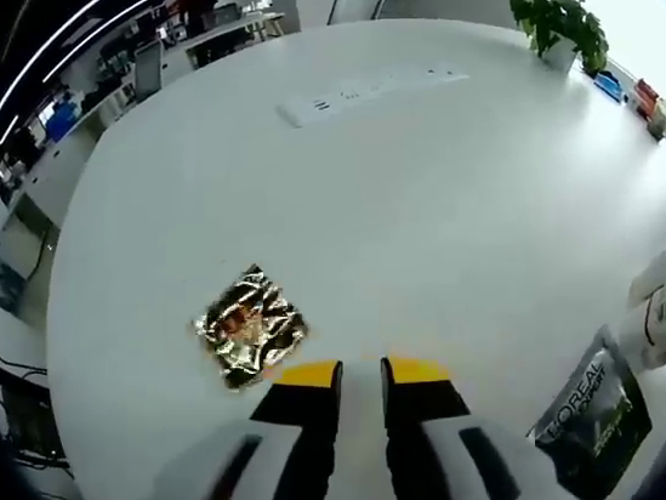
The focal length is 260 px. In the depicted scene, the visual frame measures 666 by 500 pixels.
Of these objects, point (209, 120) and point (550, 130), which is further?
point (209, 120)

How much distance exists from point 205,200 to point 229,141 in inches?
3.65

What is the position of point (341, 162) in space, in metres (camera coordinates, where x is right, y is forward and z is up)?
(0.007, 0.214, 0.076)

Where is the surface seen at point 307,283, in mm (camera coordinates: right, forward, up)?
(-16, 160, -21)

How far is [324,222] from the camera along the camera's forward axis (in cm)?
18.2

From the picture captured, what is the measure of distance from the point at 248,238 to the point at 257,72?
40.1 cm

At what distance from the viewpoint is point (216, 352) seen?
143mm

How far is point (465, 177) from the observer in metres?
0.188

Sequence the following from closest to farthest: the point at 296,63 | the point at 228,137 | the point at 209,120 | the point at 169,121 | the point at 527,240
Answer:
the point at 527,240
the point at 228,137
the point at 209,120
the point at 169,121
the point at 296,63

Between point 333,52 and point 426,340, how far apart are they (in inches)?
20.61

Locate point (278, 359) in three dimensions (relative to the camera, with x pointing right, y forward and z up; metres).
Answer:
(-0.032, 0.137, -0.064)

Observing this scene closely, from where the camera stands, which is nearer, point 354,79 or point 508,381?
point 508,381

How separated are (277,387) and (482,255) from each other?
0.482ft

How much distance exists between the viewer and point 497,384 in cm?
11.0

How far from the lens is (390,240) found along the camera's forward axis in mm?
168

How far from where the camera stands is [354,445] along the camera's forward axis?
4.21 inches

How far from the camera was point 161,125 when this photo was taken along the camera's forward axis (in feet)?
1.128

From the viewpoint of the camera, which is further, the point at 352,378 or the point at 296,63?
the point at 296,63

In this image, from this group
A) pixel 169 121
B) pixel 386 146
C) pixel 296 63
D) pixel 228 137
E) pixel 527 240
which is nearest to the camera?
pixel 527 240

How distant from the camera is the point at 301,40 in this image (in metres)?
0.507

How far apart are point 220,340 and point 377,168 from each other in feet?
0.583

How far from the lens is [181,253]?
187 millimetres

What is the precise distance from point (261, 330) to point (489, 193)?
7.81 inches
